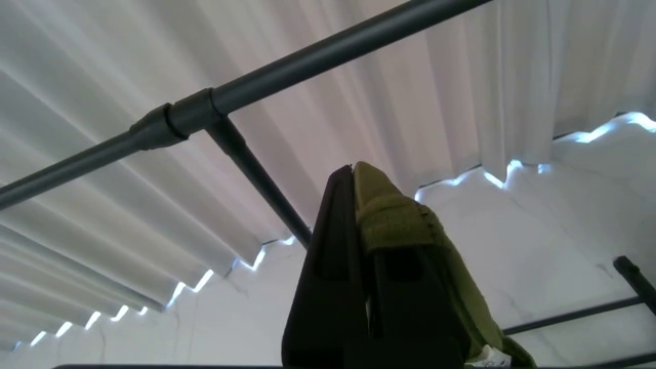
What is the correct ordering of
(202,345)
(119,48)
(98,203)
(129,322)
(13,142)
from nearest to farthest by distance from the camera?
(119,48) < (13,142) < (98,203) < (202,345) < (129,322)

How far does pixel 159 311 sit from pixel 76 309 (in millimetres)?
447

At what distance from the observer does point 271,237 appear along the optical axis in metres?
1.62

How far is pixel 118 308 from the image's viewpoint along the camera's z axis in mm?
1711

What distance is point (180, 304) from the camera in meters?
1.62

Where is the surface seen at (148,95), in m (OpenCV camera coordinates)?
(-0.545, -0.272, 0.993)

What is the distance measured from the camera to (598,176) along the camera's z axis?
4.134ft

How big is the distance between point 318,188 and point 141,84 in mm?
744

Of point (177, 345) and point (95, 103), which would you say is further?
point (177, 345)

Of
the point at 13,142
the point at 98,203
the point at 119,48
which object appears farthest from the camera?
the point at 98,203

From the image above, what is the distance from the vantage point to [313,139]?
1.23m

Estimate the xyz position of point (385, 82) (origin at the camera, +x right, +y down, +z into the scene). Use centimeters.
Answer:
(19.2, -34.4, 110.4)

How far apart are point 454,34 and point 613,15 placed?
1.626 feet

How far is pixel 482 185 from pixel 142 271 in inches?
62.39

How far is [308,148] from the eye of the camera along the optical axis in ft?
4.14

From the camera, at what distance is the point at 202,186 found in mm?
1317

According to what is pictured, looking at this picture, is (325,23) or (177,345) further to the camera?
(177,345)

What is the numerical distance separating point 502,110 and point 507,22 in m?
0.31

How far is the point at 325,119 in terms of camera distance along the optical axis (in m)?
1.17

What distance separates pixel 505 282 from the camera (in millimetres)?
1149

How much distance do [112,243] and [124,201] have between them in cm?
27.2

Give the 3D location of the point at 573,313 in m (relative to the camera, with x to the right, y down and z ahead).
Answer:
(0.756, 0.394, 1.017)

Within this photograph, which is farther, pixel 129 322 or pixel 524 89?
pixel 129 322
